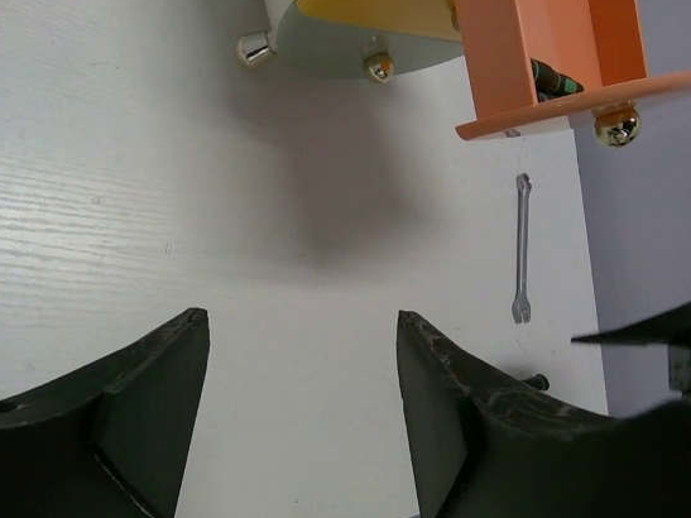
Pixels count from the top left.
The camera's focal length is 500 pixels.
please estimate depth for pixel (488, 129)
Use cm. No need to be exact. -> Approx. 22 cm
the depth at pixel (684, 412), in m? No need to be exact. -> Approx. 0.04 m
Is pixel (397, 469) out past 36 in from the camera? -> No
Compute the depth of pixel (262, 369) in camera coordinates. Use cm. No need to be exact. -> Approx. 33 cm
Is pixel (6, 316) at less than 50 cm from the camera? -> Yes
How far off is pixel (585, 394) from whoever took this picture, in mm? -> Approx. 668 mm
